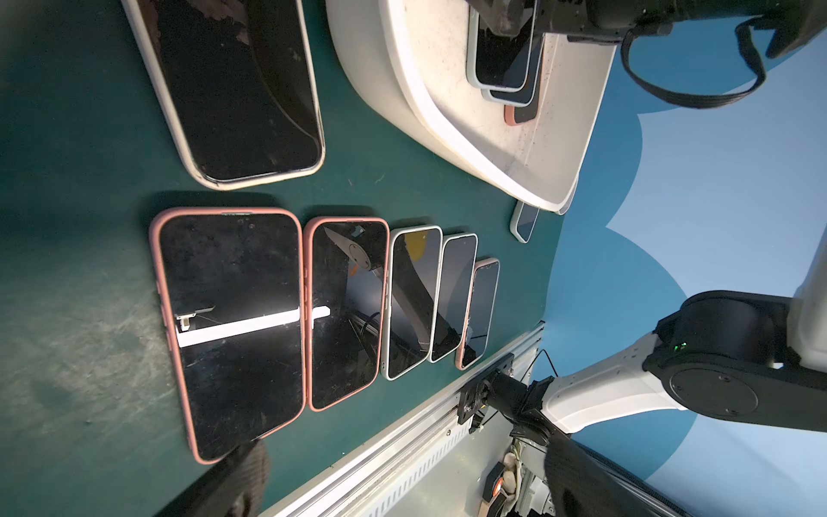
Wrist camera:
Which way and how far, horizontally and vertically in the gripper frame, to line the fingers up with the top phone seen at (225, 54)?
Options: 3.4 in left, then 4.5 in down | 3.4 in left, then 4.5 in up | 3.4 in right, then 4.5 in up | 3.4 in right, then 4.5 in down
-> 3.4 in left, then 4.5 in up
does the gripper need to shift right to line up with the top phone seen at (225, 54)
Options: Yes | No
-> No
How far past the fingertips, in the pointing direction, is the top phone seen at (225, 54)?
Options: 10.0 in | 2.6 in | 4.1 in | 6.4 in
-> 4.1 in
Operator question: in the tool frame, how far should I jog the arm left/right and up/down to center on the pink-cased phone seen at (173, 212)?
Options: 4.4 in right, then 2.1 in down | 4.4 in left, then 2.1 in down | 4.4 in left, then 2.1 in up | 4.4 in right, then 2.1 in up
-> 4.4 in left, then 2.1 in up
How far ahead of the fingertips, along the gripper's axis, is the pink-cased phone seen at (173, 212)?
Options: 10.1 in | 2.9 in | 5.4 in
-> 2.9 in
